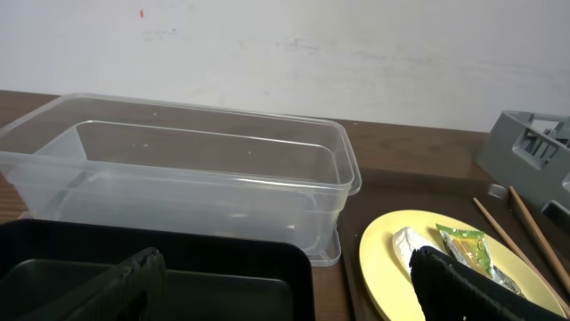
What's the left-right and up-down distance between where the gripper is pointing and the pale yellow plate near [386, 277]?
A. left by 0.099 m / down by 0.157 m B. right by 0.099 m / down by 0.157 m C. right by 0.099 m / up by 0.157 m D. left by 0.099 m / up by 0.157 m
B
